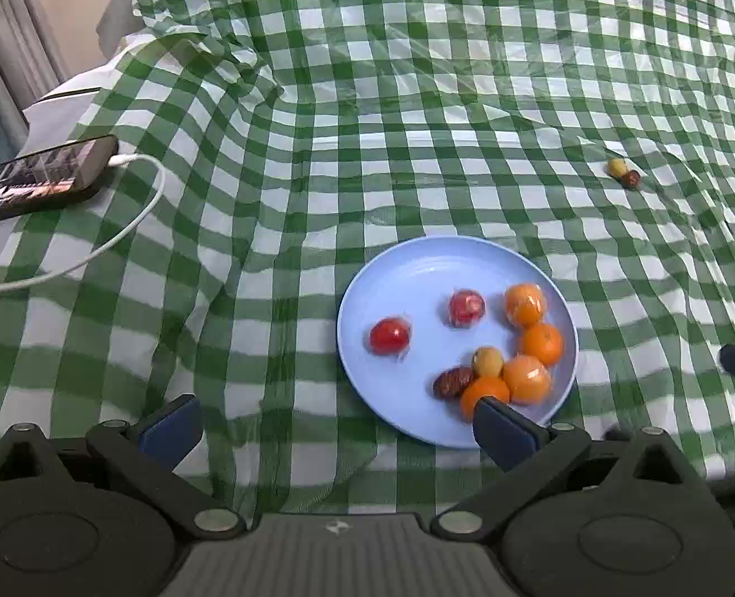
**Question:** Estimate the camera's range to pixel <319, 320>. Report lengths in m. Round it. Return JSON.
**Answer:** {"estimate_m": 0.35}

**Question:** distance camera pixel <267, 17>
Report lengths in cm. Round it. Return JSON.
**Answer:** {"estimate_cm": 48}

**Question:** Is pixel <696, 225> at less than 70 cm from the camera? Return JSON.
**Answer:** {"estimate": true}

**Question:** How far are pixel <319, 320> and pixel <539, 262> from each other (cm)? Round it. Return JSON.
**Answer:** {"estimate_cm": 22}

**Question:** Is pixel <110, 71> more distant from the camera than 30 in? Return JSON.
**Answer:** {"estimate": false}

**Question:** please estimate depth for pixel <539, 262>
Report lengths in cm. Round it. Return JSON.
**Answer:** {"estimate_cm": 39}

